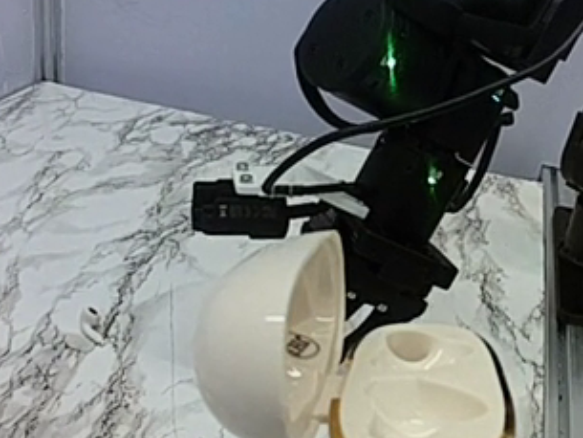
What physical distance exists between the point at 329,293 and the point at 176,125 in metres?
0.706

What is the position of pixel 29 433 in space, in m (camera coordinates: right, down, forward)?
(-0.166, 0.134, 0.371)

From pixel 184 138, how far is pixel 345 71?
478mm

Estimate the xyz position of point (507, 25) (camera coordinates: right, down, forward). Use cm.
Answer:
(11.3, -10.1, 31.5)

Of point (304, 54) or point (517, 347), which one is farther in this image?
point (517, 347)

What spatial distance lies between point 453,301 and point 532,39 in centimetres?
25.7

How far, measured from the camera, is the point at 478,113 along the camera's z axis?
336 millimetres

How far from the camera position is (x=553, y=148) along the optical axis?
732mm

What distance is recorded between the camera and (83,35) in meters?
0.901

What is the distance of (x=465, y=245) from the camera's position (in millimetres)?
584

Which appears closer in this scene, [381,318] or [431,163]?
[431,163]

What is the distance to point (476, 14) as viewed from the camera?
33.2cm

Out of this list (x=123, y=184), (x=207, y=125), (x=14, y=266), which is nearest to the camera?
(x=14, y=266)

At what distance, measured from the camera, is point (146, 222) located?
0.587m

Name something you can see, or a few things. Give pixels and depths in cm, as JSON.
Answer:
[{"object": "open cream plastic charging case", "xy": [423, 431], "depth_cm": 7.1}]

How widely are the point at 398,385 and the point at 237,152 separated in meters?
0.661

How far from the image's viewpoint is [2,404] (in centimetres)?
38.7

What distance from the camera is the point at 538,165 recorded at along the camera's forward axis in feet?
2.457
